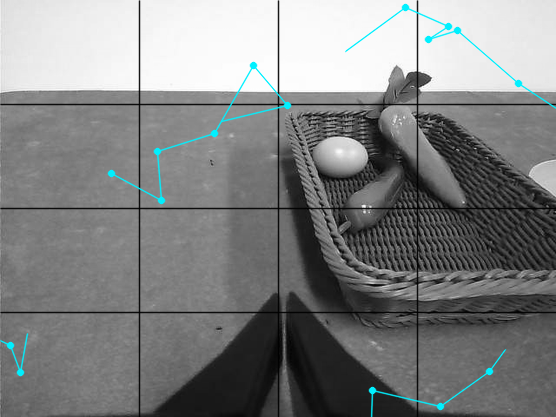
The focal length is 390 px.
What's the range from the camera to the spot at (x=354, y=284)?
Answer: 22.0 cm.
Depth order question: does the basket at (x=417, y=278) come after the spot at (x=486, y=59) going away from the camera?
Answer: No.
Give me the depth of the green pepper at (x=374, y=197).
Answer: 33.7 cm.
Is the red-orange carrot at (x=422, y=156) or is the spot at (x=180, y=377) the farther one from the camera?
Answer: The red-orange carrot at (x=422, y=156).
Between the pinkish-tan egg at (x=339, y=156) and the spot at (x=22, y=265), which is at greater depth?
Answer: The pinkish-tan egg at (x=339, y=156).
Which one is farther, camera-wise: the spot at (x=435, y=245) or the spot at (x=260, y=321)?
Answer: The spot at (x=435, y=245).
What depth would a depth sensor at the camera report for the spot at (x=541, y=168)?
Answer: 45.0 cm.
